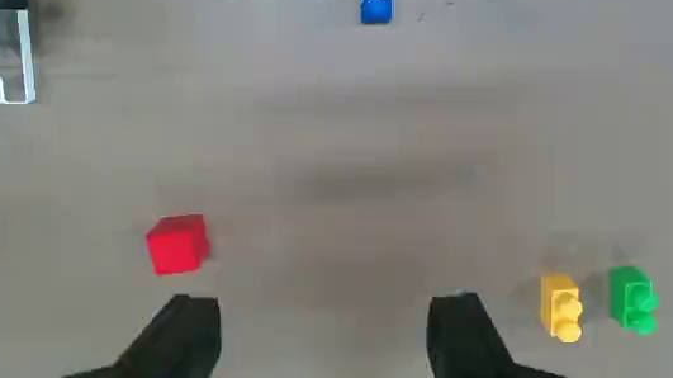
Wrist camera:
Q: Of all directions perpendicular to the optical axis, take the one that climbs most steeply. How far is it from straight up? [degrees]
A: about 71°
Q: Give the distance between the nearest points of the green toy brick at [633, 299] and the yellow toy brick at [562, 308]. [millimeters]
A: about 51 millimeters
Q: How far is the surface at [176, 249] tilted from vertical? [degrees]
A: about 88°
